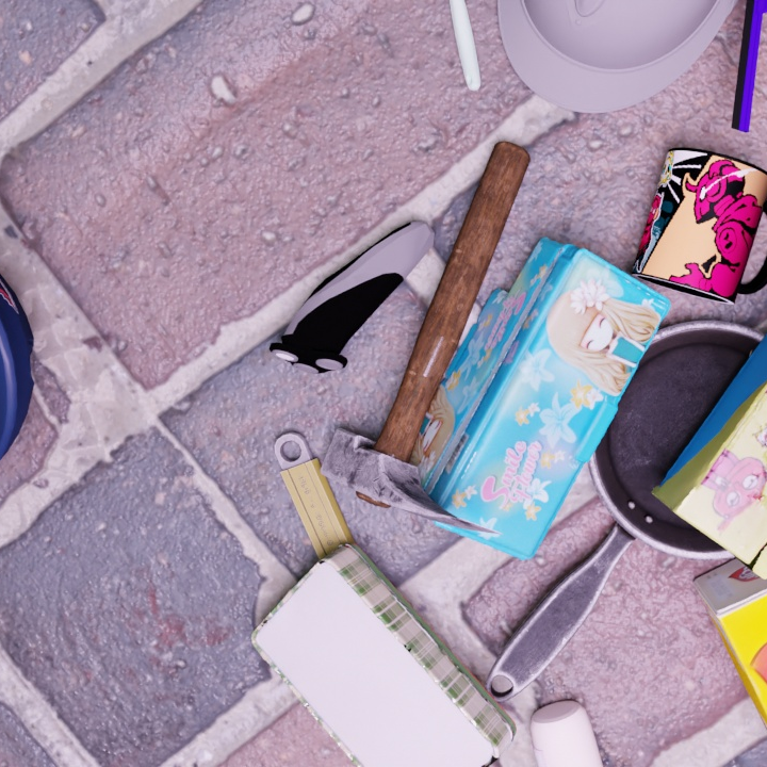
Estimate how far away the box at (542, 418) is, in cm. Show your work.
Edges: (603, 258), (453, 532)
Physical span parallel to the image plane ≈ 24.4 cm
Span in the image = sqrt((603 - 453)^2 + (532 - 258)^2) = 312 px
Focal length ≈ 980 px
Distance from the camera = focal length * physical span / span in the image = 980 * 24.4 / 312 = 76.6 cm
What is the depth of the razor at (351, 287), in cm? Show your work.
Edges: (415, 221), (301, 364)
Physical span parallel to the image plane ≈ 14.6 cm
Span in the image = sqrt((415 - 301)^2 + (364 - 221)^2) = 183 px
Distance from the camera = focal length * physical span / span in the image = 980 * 14.6 / 183 = 78.2 cm
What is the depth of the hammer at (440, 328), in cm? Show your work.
Edges: (500, 142), (391, 506)
Physical span parallel to the image plane ≈ 28.1 cm
Span in the image = sqrt((500 - 391)^2 + (506 - 142)^2) = 380 px
Distance from the camera = focal length * physical span / span in the image = 980 * 28.1 / 380 = 72.5 cm
